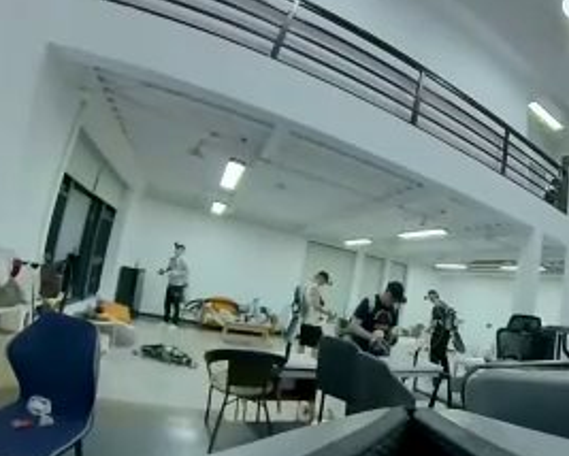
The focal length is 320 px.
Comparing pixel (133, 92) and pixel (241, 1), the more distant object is pixel (133, 92).
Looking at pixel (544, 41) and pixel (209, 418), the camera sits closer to pixel (209, 418).
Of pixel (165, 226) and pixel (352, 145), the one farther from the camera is pixel (165, 226).
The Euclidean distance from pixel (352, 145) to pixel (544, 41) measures 4.64 m.
